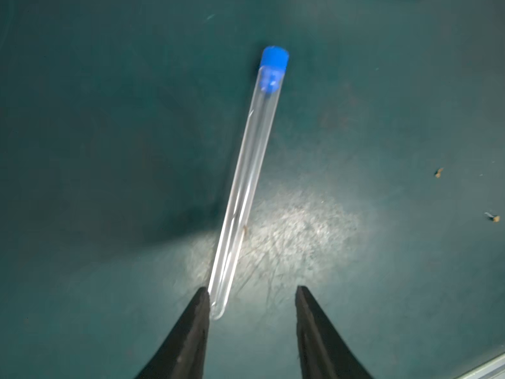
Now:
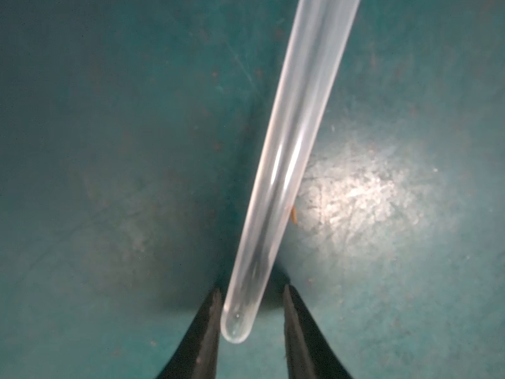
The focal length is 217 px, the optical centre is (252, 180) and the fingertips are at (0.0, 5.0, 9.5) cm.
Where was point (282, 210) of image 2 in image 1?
[241, 227]
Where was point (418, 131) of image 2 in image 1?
[311, 183]
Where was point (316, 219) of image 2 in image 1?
[266, 233]
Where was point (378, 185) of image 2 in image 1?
[296, 211]
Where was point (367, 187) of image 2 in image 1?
[291, 213]
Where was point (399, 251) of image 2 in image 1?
[313, 249]
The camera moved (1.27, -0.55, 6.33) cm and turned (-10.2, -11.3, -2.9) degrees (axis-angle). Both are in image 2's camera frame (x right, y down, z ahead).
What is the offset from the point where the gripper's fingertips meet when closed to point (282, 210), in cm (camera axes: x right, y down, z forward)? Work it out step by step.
In image 1: (241, 227)
Lens distortion: small, but non-square pixels can throw off triangulation
Depth by eye: about 7.6 cm
Right of the camera = (x - centre x) * depth / focal length = (282 - 252) * 7.6 / 217 = 1.1 cm
Down from the camera = (y - centre y) * depth / focal length = (210 - 180) * 7.6 / 217 = 1.1 cm
From the fingertips = (right, down, depth) - fingertips = (1.1, 1.1, 7.6) - (0.0, 5.0, 9.5) = (1.1, -3.9, -1.9) cm
Would closing now pinch that exact spot? no
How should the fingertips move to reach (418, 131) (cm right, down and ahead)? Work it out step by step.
In image 1: (311, 183)
Lens distortion: small
Without the rotation = (311, 183) rotated by (10.2, 11.3, 2.9) degrees = (362, 147)
Disparity in x = 362 - 418 = -56 px
Pixels from centre = 362 - 252 = 110 px
Depth = (focal length * move right - pixels from centre * move ahead) / disparity = (217 * 1.27 - 110 * 6.33) / (-56) = (275.59 - 696.3) / (-56) = -420.71 / (-56) = 7.5 cm
Right of the camera = (x - centre x) * depth / focal length = (418 - 252) * 7.5 / 217 = 5.7 cm
Down from the camera = (y - centre y) * depth / focal length = (131 - 180) * 7.5 / 217 = -1.7 cm
From the fingertips = (right, down, depth) - fingertips = (5.7, -1.7, 7.5) - (0.0, 5.0, 9.5) = (5.7, -6.7, -2.0) cm
Would closing now pinch that exact spot? no
